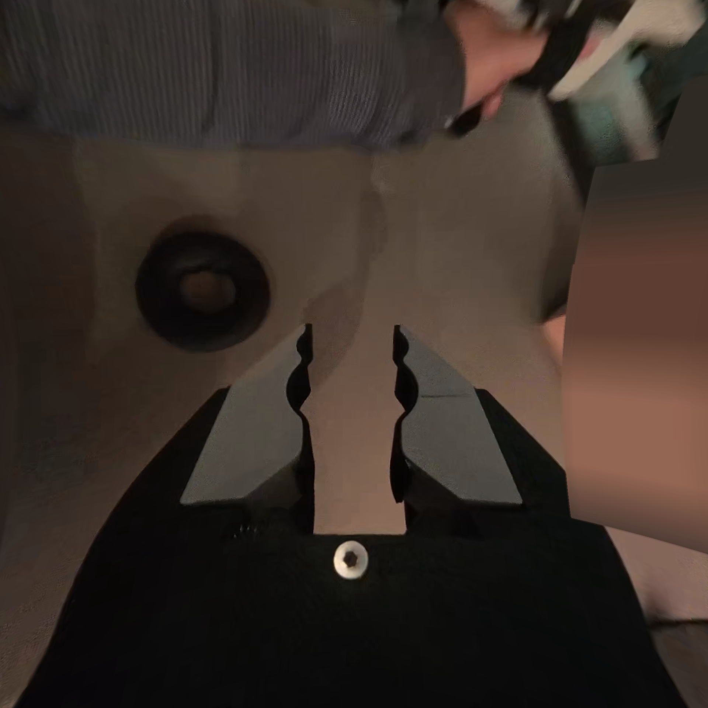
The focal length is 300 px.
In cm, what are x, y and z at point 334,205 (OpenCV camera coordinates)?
(-1.5, -11.7, 23.5)

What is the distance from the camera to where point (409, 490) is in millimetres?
72

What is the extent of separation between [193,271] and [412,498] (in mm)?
189

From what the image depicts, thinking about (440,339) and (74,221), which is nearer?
(74,221)

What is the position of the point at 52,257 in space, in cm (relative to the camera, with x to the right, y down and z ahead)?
(-17.7, -5.7, 17.5)

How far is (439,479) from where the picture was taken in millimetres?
67

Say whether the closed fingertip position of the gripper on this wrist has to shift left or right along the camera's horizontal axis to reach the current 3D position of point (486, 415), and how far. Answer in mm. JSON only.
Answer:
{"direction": "right", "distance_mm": 38}

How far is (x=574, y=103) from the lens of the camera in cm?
34.0

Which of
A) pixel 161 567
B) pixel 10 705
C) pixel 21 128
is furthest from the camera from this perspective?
pixel 21 128

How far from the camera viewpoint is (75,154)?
0.183m

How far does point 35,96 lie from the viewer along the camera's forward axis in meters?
0.158

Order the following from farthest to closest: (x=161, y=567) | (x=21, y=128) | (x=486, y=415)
(x=21, y=128), (x=486, y=415), (x=161, y=567)

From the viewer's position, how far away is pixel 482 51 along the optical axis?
19.7cm

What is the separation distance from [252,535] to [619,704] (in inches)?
2.52

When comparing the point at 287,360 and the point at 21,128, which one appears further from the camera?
the point at 21,128

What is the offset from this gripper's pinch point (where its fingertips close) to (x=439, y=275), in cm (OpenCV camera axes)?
(7.5, -5.5, 10.6)

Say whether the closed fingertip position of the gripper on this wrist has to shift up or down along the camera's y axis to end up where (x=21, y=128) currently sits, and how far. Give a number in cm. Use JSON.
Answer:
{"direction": "up", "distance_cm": 12.0}

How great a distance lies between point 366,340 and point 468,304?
0.340ft

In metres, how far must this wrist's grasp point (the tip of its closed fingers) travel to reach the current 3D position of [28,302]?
0.186

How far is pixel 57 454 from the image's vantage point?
166mm

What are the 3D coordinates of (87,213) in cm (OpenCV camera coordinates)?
(-16.4, -8.6, 18.3)

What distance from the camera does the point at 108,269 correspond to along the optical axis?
183 mm

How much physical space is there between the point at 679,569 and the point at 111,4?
2.057 feet

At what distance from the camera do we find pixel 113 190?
188 mm

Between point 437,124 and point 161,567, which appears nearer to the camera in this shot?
point 161,567

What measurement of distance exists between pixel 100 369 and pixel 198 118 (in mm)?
165
